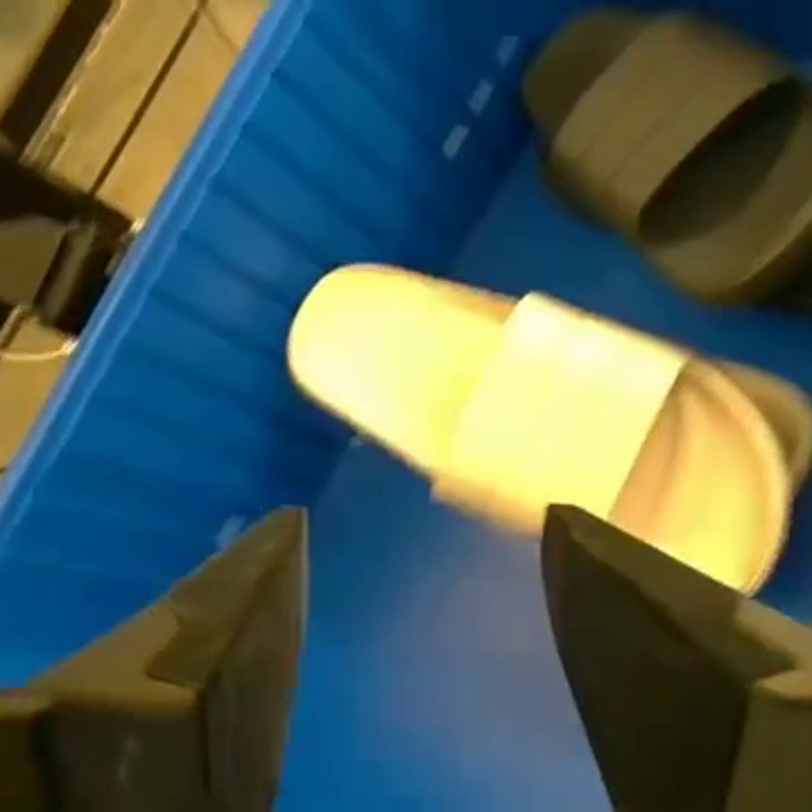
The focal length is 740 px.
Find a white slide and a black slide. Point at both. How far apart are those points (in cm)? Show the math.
White slide: at (555, 419), depth ≈ 28.1 cm
Black slide: at (758, 157), depth ≈ 29.6 cm
Gap in the image plane ≈ 13.8 cm
Depth gap = 29.6 - 28.1 = 1.5 cm
Total distance = sqrt(gap in the image plane^2 + depth gap^2) = sqrt(13.8^2 + 1.5^2) = 13.9 cm
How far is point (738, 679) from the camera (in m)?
0.060
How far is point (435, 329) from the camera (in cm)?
34.3
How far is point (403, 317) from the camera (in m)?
0.355
